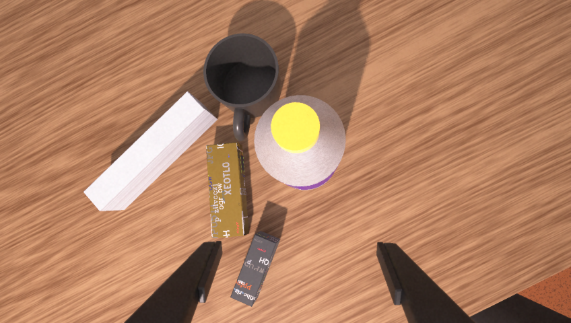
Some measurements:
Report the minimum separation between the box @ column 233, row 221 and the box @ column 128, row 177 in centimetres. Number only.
2.0
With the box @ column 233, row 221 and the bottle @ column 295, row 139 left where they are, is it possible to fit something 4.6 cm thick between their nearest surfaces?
No
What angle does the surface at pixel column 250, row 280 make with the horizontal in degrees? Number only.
0
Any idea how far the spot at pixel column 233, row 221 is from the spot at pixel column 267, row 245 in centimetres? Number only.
4.3
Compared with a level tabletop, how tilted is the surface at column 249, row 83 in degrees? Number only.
0
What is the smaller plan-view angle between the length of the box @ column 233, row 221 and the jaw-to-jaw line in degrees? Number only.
85
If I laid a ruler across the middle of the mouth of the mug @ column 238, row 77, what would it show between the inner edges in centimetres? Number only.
6.6
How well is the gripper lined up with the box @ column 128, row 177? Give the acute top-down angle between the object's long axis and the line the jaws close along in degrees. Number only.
44
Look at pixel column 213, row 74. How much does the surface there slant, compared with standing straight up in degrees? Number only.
3
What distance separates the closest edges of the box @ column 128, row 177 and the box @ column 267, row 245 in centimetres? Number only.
11.9
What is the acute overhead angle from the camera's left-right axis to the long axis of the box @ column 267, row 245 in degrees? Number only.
69
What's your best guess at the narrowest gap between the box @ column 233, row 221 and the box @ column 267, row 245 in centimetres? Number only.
1.0
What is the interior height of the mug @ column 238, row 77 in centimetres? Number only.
5.2
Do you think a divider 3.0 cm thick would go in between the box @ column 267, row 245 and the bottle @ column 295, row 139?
Yes
